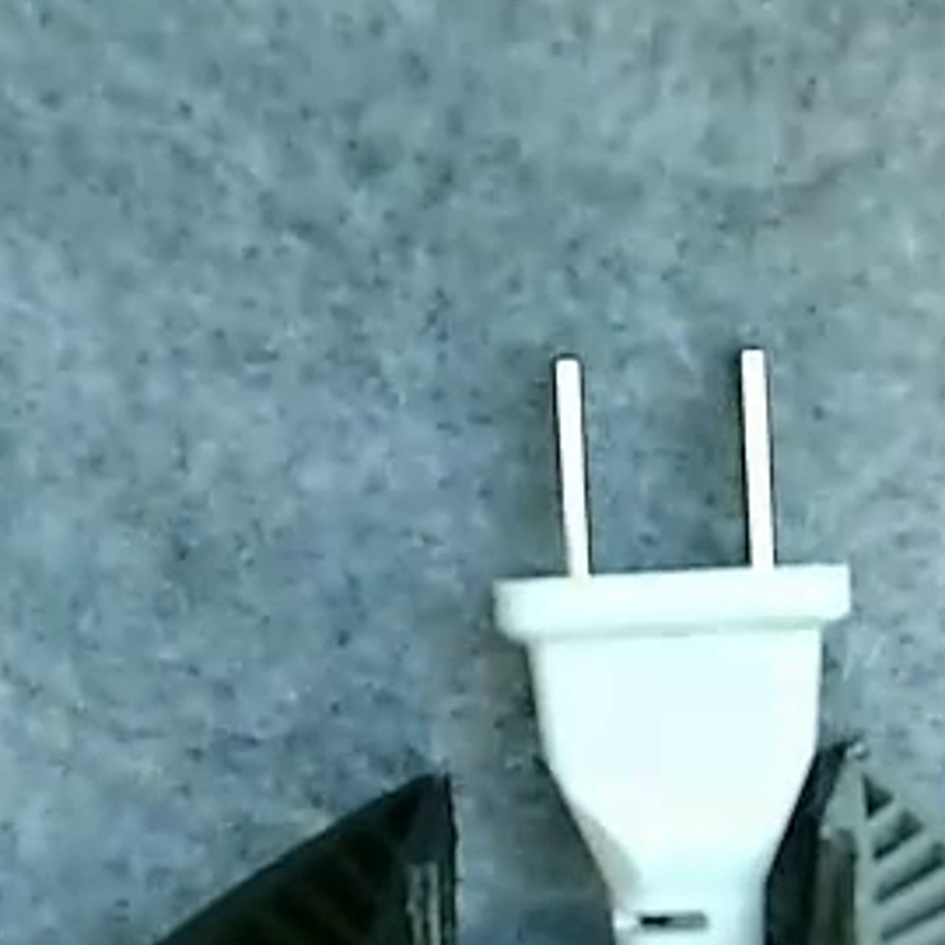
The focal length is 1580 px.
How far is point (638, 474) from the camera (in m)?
0.12
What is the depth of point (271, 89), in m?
0.11
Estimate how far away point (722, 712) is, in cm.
10.9
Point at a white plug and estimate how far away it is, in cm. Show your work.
Location: (677, 680)
Opposite edges: (536, 713), (809, 759)
Size in the image = √((809 - 536)² + (759 - 713)²) = 277 px
Physical size ≈ 1.9 cm
Distance from the camera = focal length × physical size / size in the image = 1580 × 1.9 / 277 = 10.8 cm
